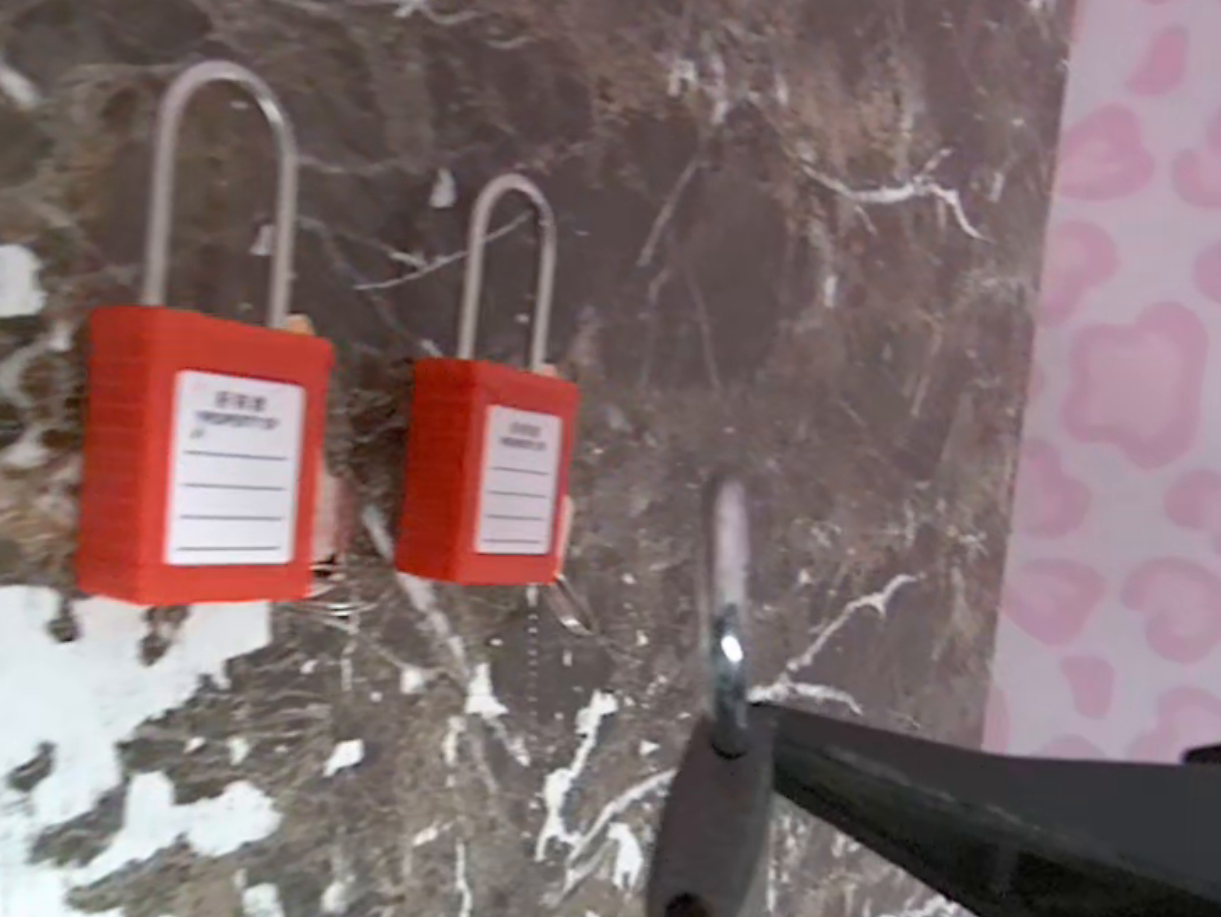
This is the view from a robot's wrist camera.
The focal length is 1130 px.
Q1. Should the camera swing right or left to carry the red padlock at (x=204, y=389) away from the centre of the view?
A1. right

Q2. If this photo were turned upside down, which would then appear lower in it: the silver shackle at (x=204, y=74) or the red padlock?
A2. the silver shackle

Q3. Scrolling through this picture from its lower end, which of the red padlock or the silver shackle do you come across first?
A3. the red padlock

